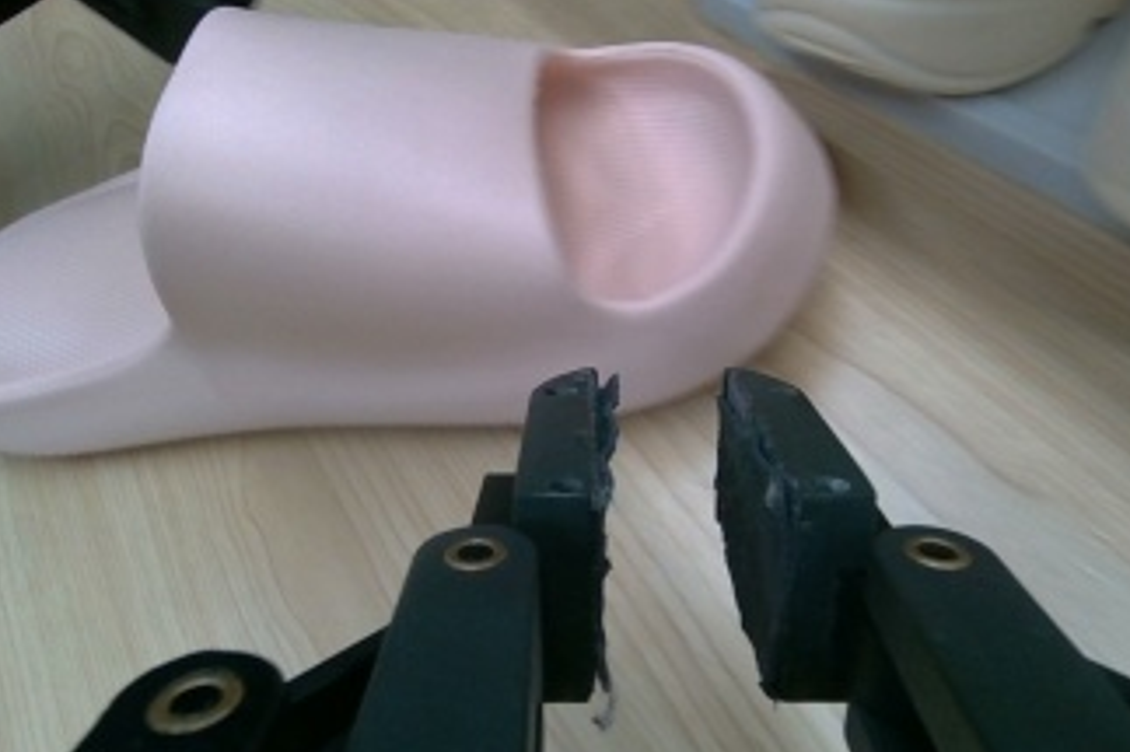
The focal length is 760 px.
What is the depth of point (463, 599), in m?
0.064
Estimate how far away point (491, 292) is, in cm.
15.5
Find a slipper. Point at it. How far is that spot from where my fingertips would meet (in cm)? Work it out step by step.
Where the fingertips would meet: pixel (660, 438), depth ≈ 11.2 cm
Slipper: pixel (435, 215), depth ≈ 15.1 cm
Ahead = object depth - fingertip depth = 15.1 - 11.2 = 3.9 cm
Right of the fingertips ≈ -4.2 cm
Down from the fingertips ≈ -4.2 cm
Total distance = √(ahead² + right² + down²) = √(3.9² + (-4.2)² + (-4.2)²) = 7.1 cm
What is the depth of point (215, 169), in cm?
15.3
